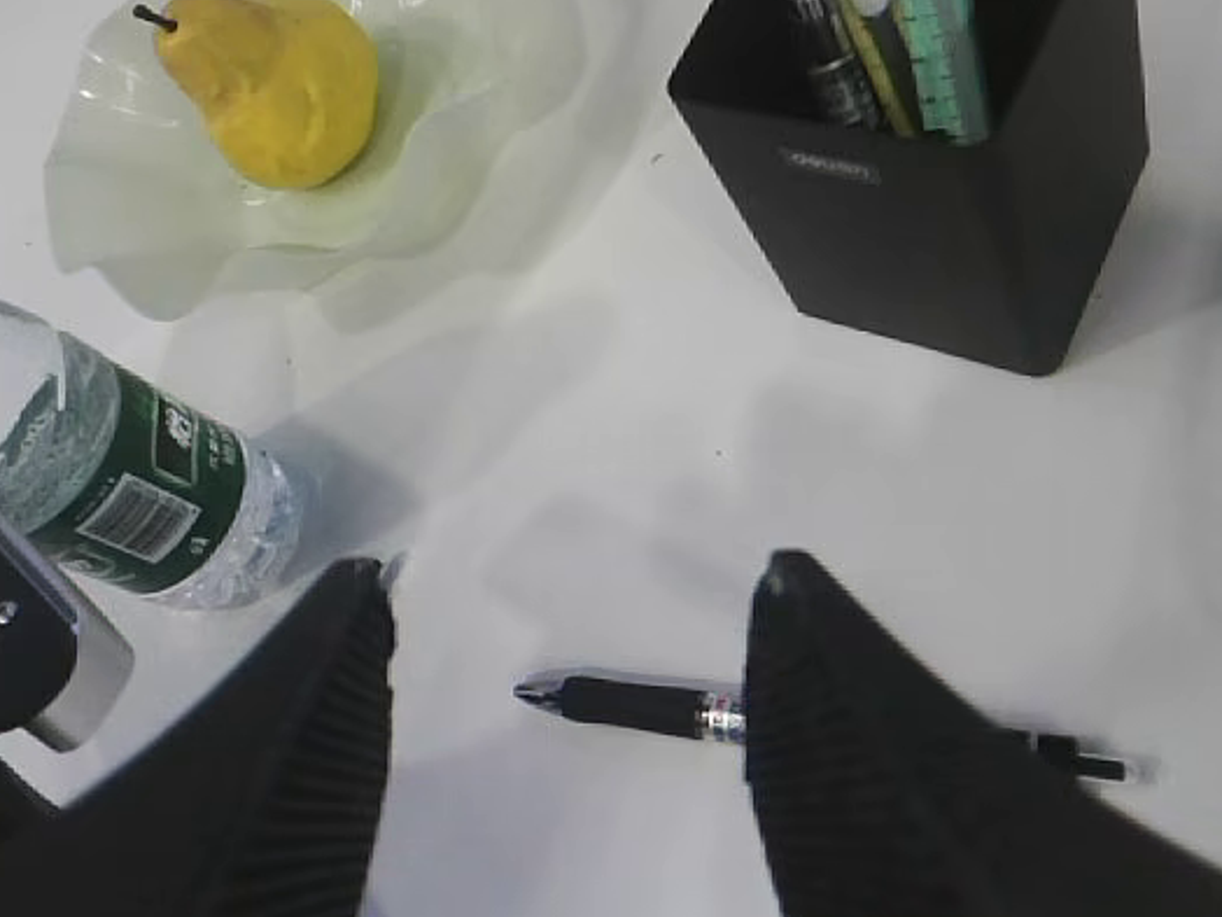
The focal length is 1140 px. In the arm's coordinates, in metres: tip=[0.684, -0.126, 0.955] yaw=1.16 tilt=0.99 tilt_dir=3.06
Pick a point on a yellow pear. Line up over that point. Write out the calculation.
Yellow pear: at (271, 80)
Going straight down, the gripper lands at: (888, 781)
Gap right in the image ≈ -0.177 m
Gap up in the image ≈ 0.243 m
Image right, in the arm's axes = (cos(yaw), sin(yaw)) = (cos(1.16), sin(1.16)) = (0.399, 0.917)
Image up, in the arm's axes = (-sin(yaw), cos(yaw)) = (-0.917, 0.399)
Move = gap right × image right + gap up × image up = -0.177 × (0.399, 0.917) + 0.243 × (-0.917, 0.399) = (-0.293, -0.065) m
New position = tip + move = (0.684, -0.126) + (-0.293, -0.065) = (0.391, -0.191) m
Length of the move = √((-0.293)² + (-0.065)²) = 0.300 m
Lined up before moving (within 0.02 m)? 0.300 ≥ 0.02, so no
